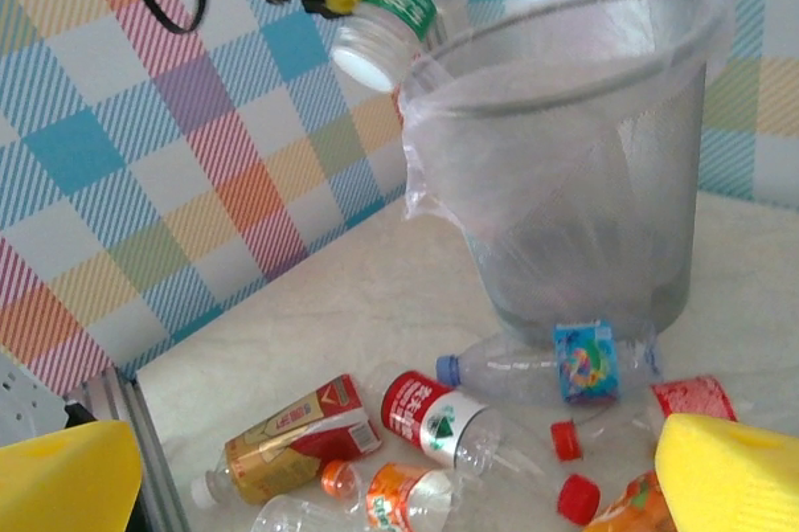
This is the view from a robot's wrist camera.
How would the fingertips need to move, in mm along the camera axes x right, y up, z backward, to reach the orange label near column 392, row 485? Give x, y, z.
[2, -149, -312]
